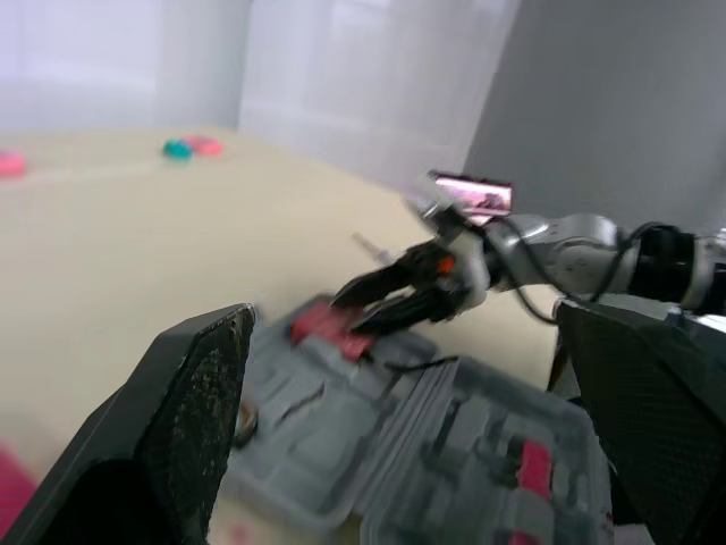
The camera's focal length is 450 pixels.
Query: When you look at this picture and think about how far things are from the camera, which would you say is nearer, the point at (428, 501) or the point at (512, 274)?
Result: point at (428, 501)
Query: Distance of the point at (395, 372) relative to the point at (584, 481)? [mm] Just the number.
Result: 134
Query: Kindly provide the distance between the point at (568, 245) and the point at (428, 189). [mm] Just the number.
Result: 122
